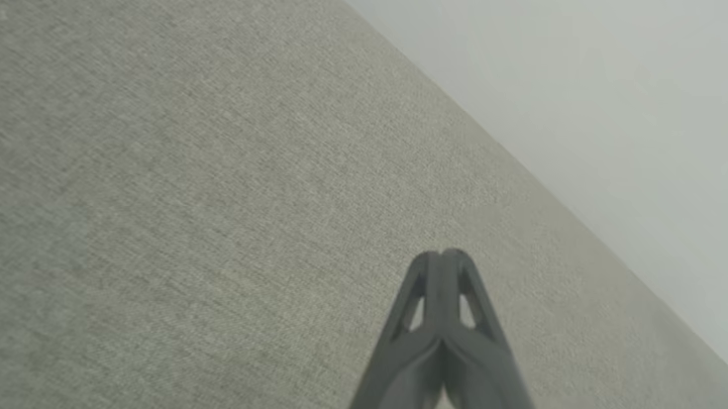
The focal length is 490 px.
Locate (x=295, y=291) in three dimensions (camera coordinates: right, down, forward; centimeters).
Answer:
(-2.8, 3.7, 21.3)

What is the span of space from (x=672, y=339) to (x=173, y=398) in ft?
1.49

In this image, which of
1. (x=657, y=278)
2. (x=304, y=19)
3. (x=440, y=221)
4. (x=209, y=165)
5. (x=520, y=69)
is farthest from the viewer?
(x=657, y=278)

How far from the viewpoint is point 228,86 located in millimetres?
260

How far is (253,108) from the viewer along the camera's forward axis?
26.1cm

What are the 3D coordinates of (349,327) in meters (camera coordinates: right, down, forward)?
(-0.006, 0.054, 0.217)

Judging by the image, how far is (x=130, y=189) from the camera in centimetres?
19.8

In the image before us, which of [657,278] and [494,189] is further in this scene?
[657,278]

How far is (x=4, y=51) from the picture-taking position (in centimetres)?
20.3

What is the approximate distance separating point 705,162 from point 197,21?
606mm

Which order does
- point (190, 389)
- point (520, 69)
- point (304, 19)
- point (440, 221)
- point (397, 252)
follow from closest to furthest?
point (190, 389)
point (397, 252)
point (440, 221)
point (304, 19)
point (520, 69)

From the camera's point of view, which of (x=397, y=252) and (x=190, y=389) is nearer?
(x=190, y=389)

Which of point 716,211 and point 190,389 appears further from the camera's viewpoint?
point 716,211

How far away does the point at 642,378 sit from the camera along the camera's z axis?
344mm

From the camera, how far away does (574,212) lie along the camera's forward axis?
0.67 m

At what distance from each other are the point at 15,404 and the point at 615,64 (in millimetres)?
595

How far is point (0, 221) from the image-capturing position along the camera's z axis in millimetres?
169

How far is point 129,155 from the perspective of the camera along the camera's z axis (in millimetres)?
207

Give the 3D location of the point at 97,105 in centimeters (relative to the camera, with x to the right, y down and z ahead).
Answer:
(-10.1, -3.8, 21.2)

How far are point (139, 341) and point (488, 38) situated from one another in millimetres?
514

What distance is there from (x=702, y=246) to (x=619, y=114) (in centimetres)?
26.1

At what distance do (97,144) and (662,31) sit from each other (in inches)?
21.77

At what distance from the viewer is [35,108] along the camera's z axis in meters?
0.20
